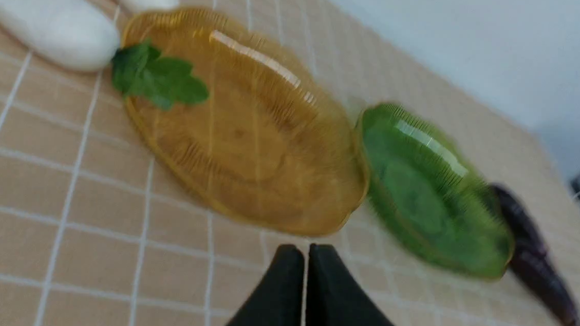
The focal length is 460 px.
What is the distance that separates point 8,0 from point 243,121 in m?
0.206

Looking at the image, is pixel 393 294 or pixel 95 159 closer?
pixel 95 159

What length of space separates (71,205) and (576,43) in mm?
915

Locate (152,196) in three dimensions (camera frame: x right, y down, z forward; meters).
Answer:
(-0.102, 0.025, 0.347)

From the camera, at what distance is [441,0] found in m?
0.780

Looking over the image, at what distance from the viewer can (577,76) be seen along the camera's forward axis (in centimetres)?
92.0

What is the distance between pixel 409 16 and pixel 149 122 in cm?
57.9

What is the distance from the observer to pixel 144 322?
0.940 feet

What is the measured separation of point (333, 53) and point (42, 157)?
0.442 metres

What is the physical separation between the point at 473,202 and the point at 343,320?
0.543 metres

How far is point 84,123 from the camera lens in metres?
0.342

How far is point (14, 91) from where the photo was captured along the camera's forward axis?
0.316m

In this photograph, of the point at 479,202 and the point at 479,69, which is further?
the point at 479,69

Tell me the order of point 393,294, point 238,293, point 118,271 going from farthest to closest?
point 393,294 → point 238,293 → point 118,271

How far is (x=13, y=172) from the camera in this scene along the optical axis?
0.931ft

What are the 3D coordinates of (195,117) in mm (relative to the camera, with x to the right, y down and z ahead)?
(-82, -40, 404)

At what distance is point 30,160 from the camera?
29.6 cm

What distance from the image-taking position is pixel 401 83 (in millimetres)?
757

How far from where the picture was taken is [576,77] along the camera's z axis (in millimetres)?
922

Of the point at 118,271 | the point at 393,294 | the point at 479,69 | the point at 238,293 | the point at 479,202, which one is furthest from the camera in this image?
the point at 479,69

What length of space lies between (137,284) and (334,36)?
502 mm

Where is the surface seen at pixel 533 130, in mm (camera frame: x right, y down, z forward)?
(543, -72, 1031)

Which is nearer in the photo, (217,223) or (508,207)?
(217,223)
